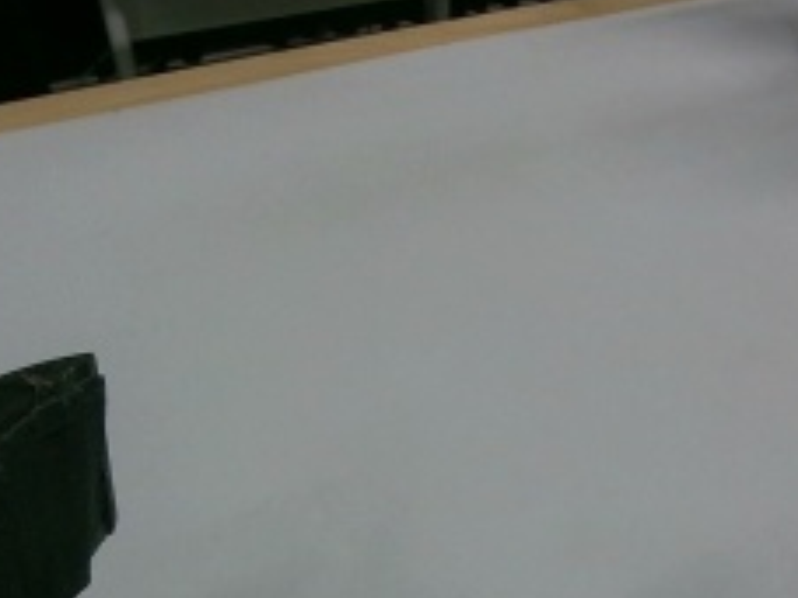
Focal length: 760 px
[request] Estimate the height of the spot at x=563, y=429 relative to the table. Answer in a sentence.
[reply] Measured up from the table, the spot at x=563, y=429 is at 0.0 centimeters.
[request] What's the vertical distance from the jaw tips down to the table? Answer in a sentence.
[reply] The fingertips are 8.1 centimeters off the table.
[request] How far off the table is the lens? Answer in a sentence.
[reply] The camera is 16.1 centimeters above the table.
